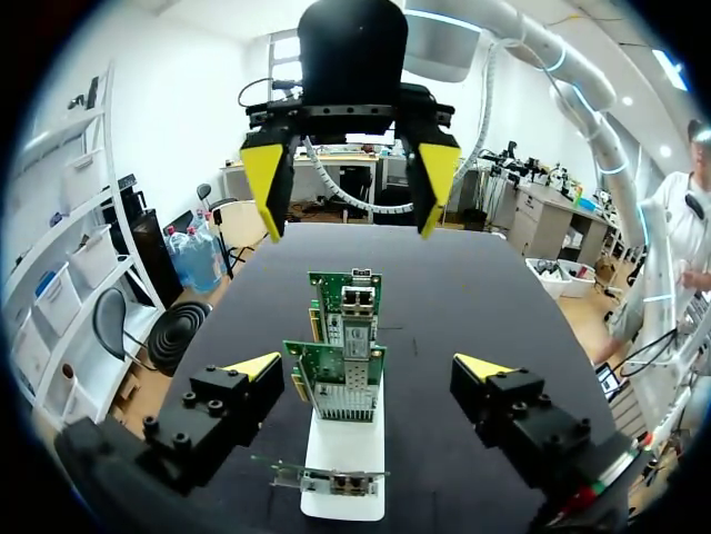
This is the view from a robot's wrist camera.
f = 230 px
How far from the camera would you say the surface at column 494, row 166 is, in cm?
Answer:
Looking through the camera, the surface at column 494, row 166 is about 194.5 cm away.
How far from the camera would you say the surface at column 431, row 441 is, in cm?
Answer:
Looking through the camera, the surface at column 431, row 441 is about 20.1 cm away.
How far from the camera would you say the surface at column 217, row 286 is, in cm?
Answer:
Looking through the camera, the surface at column 217, row 286 is about 154.0 cm away.
